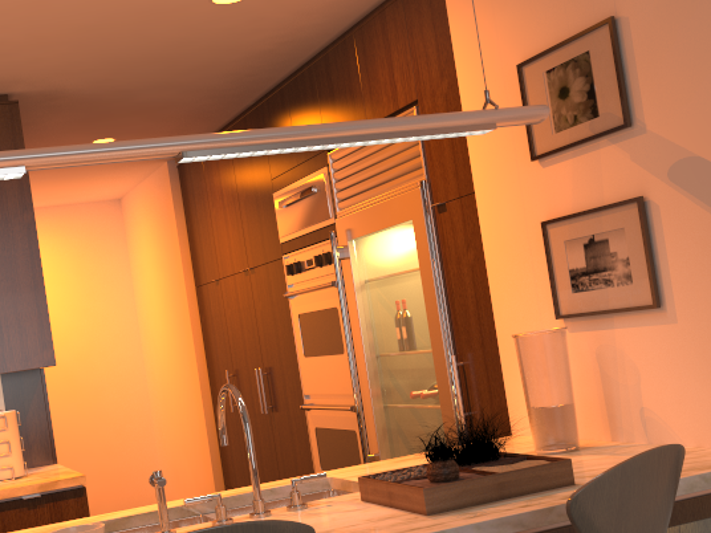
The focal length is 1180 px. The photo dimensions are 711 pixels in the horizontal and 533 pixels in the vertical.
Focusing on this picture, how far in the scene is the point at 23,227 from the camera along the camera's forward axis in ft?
16.6

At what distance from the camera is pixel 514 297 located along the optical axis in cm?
385

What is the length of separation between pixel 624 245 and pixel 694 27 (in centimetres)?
63

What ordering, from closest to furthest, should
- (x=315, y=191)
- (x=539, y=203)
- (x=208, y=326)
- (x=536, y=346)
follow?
(x=536, y=346)
(x=539, y=203)
(x=315, y=191)
(x=208, y=326)

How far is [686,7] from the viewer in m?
2.94

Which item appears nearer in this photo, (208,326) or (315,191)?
(315,191)

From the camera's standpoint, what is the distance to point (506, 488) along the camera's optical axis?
2695 mm

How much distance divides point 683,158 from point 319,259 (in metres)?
2.64

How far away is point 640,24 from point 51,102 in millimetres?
3182

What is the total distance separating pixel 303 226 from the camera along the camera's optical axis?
5.61 metres

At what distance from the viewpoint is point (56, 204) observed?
8856 mm

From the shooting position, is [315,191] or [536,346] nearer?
[536,346]

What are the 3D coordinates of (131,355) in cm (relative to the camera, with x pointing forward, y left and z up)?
(903, 173, -69)

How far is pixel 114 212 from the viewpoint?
29.8 feet

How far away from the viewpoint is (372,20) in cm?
468

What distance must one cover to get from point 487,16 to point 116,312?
5802 millimetres

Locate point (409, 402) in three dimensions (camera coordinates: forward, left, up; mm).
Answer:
(4783, -217, -553)

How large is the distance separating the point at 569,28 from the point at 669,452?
4.99 ft

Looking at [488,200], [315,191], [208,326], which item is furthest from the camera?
[208,326]

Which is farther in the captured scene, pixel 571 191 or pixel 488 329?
pixel 488 329

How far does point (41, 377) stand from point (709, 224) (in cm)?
348

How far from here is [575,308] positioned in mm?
3507

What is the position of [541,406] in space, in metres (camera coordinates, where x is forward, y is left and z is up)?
(3.33, -0.52, -0.39)
